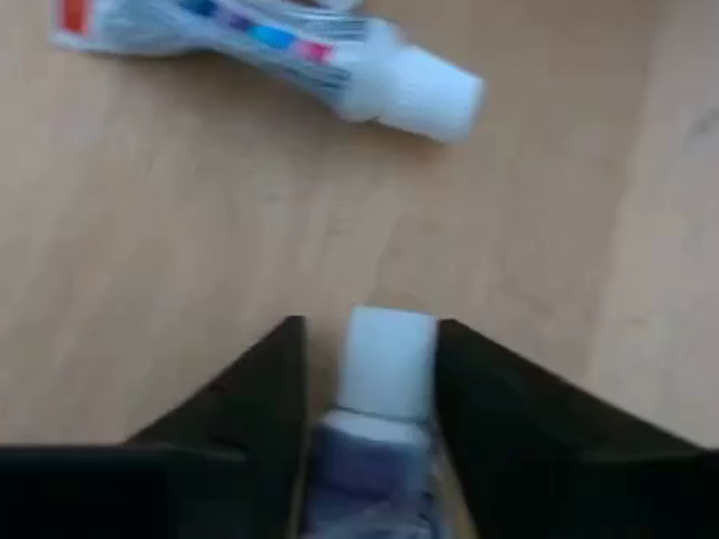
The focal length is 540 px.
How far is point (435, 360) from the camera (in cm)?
9.9
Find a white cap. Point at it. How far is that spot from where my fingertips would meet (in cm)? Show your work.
Where the fingertips would meet: pixel (364, 338), depth ≈ 10.9 cm
White cap: pixel (389, 347), depth ≈ 9.0 cm
Forward = object depth - fingertip depth = 9.0 - 10.9 = -1.9 cm
Right of the fingertips ≈ 0.2 cm
Down from the fingertips ≈ -0.2 cm
Total distance = √(forward² + right² + down²) = √((-1.9)² + 0.2² + (-0.2)²) = 1.9 cm
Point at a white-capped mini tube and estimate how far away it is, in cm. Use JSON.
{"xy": [152, 4], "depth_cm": 9.8}
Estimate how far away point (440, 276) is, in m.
0.108
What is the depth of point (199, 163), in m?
0.110
